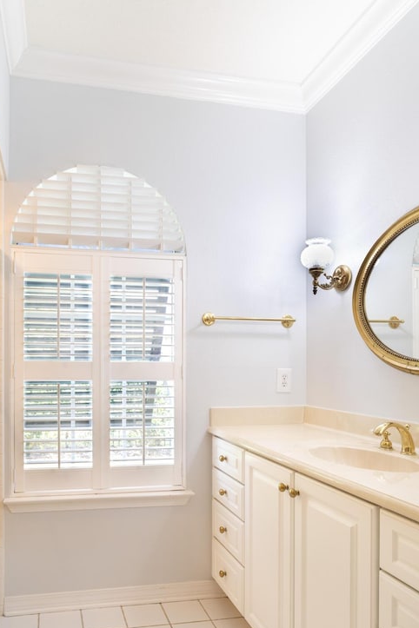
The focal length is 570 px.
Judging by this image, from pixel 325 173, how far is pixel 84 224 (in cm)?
122

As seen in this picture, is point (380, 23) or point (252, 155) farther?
point (252, 155)

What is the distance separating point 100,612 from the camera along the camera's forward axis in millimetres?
2598

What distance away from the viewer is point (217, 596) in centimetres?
280

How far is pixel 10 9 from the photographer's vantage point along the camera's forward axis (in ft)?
7.26

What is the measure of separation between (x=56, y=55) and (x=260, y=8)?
0.98 m

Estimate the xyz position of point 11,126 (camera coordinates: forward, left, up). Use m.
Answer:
(2.66, 0.93, 0.88)

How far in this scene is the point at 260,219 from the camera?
9.83ft

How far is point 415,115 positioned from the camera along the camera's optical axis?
2.17 metres

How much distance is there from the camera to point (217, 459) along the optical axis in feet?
8.93

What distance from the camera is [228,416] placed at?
2.86 m

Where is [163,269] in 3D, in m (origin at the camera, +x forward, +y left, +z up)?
(2.81, 0.23, 0.22)

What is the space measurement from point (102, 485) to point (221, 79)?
2.09 metres

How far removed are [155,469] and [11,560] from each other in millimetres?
771

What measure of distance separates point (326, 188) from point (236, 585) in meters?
1.90

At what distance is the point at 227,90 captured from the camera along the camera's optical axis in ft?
9.64

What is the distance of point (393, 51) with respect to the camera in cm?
232

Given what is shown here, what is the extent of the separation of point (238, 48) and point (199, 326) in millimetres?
1311

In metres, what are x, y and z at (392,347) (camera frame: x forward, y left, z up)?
(2.24, -0.72, -0.13)

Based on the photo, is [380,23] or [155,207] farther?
[155,207]
